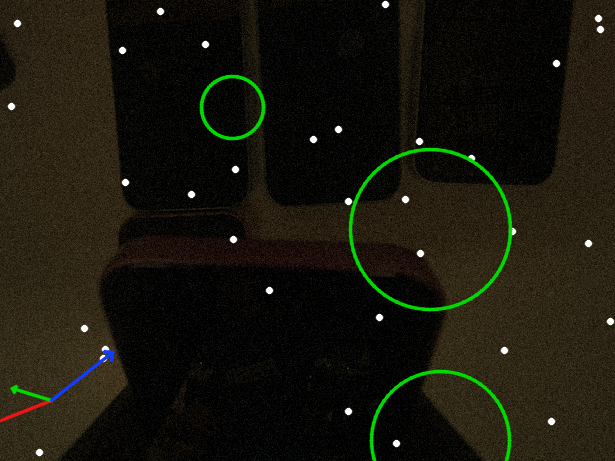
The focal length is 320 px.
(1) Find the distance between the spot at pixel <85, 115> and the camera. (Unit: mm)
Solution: 163 mm
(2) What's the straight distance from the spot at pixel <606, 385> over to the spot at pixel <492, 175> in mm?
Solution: 129 mm
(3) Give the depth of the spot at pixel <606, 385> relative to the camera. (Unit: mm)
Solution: 199 mm
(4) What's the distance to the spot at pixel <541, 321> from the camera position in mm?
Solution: 193 mm
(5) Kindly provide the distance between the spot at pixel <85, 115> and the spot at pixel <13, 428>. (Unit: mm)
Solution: 183 mm
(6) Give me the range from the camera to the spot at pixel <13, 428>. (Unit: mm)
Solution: 183 mm
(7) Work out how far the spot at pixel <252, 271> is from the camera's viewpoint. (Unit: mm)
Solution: 62 mm
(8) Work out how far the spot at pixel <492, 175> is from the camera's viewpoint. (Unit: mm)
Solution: 176 mm
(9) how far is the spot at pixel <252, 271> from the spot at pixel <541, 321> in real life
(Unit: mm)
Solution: 193 mm
